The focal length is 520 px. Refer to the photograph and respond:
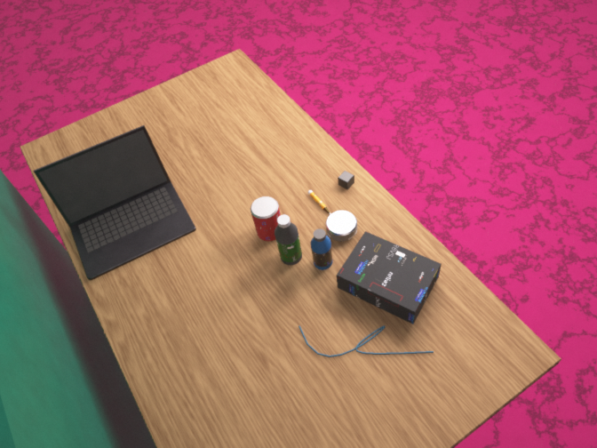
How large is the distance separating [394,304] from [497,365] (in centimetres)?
26.2

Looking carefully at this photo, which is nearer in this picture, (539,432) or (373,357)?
(373,357)

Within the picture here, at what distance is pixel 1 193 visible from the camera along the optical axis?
5.279ft

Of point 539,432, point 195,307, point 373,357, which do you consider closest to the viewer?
point 373,357

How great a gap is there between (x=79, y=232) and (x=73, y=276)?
0.566 metres

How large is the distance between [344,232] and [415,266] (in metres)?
0.217

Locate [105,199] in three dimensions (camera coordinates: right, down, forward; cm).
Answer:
(-55.4, -7.0, 153.2)

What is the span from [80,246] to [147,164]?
29.6cm

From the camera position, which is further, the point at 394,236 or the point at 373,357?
the point at 394,236

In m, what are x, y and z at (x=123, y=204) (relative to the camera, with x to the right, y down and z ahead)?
(-0.509, -0.056, 1.556)

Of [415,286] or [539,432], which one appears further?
[539,432]

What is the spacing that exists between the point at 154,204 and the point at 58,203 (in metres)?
0.253

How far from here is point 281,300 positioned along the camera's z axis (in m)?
1.320

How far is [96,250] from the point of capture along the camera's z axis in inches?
57.68

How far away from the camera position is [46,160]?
1724 millimetres

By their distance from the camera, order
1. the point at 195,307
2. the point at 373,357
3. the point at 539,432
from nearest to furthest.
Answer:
the point at 373,357 → the point at 195,307 → the point at 539,432

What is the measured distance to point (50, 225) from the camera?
102.43 inches

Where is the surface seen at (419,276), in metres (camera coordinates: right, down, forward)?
(0.291, 0.125, 1.247)

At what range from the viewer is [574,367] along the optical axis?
1.904 metres

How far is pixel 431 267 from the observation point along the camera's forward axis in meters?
1.258

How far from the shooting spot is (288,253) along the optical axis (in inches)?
52.63

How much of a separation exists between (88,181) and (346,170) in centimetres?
73.2

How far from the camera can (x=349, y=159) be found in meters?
1.587
